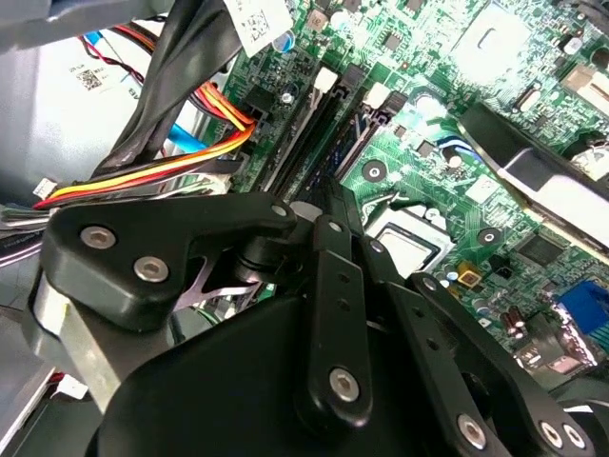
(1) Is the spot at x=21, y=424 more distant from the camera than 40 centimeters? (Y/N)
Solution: N
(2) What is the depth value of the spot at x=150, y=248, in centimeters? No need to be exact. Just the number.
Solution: 8
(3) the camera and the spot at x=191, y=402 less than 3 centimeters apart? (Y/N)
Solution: N
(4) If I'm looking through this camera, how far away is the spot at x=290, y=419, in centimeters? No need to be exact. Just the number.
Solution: 6
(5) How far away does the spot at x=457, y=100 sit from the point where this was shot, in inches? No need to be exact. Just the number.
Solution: 6
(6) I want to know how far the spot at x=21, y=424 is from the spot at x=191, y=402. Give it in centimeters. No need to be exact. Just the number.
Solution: 20
